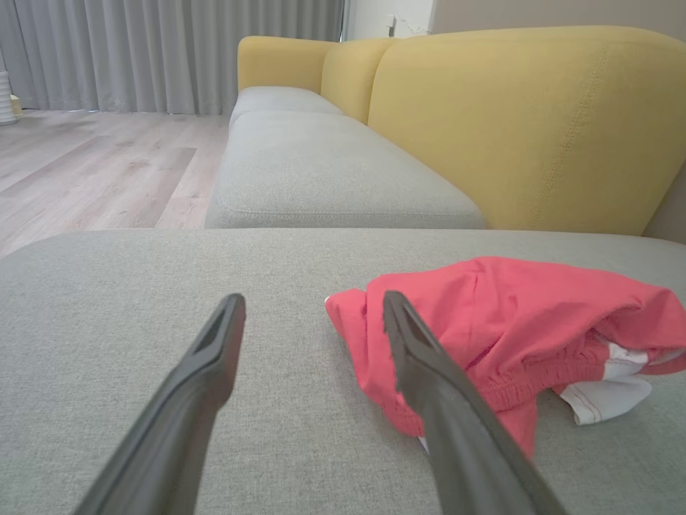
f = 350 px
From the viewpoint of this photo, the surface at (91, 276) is 32.7 cm away.
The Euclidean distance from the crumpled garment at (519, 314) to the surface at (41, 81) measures 429.0 cm.
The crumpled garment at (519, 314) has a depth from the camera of 21.2 cm.
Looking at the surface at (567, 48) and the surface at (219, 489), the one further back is the surface at (567, 48).
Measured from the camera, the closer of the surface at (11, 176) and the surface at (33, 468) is the surface at (33, 468).
